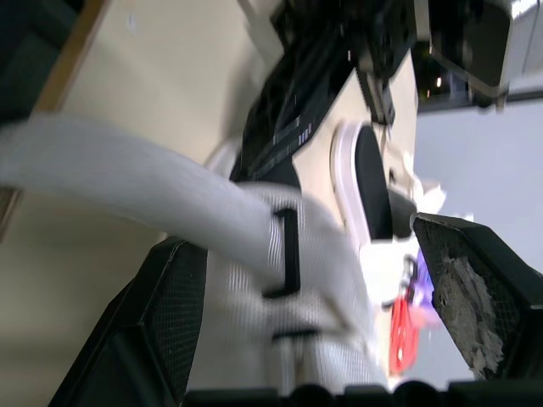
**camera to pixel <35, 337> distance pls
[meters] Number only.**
0.095

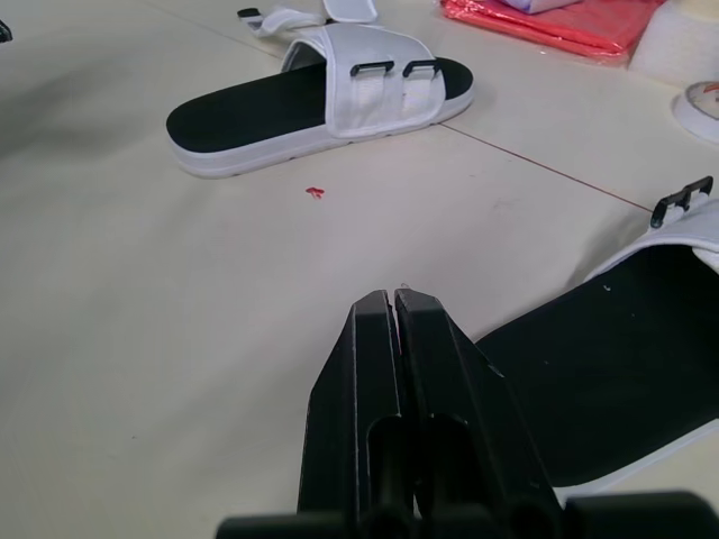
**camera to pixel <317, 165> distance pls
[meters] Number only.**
0.323

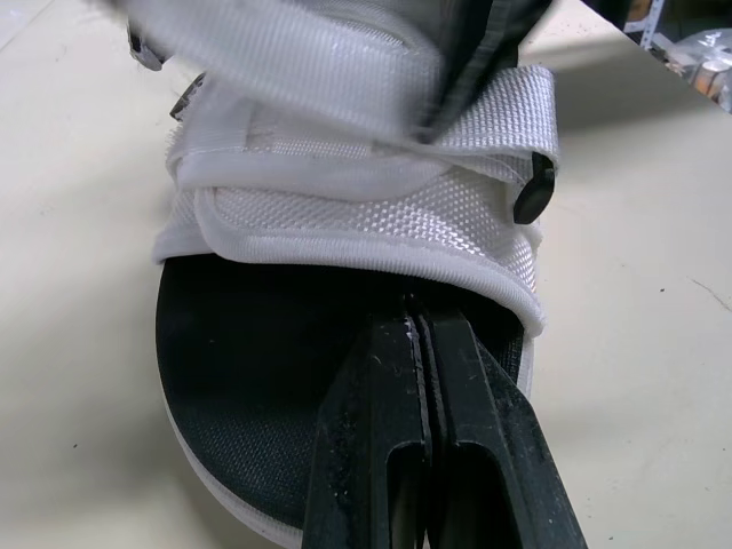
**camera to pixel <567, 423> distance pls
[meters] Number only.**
0.098

